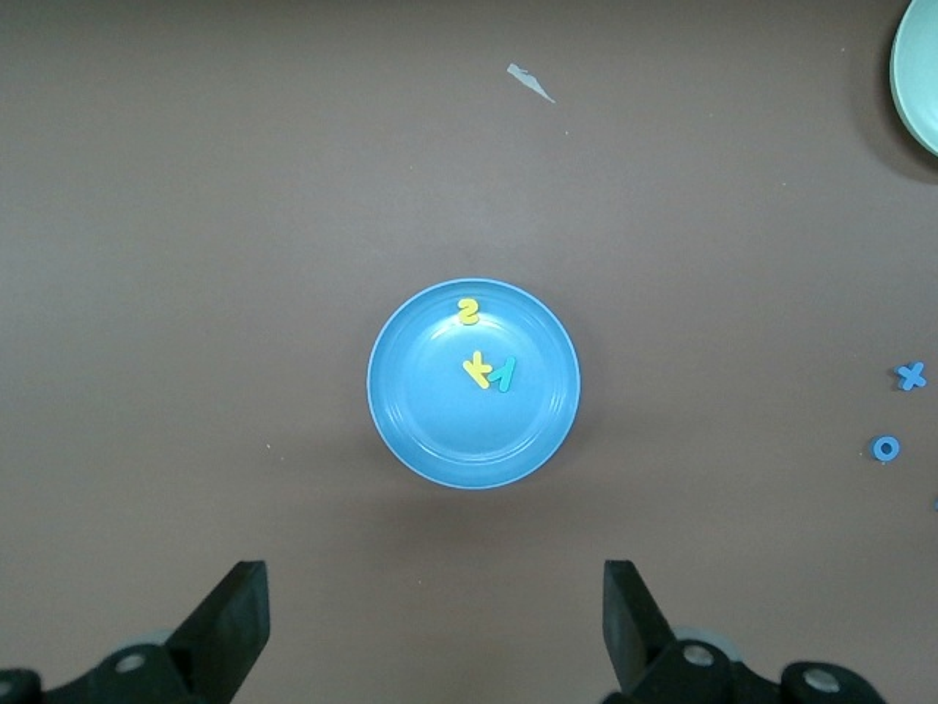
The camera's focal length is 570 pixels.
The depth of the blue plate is 547 millimetres.
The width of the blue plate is 198 millimetres.
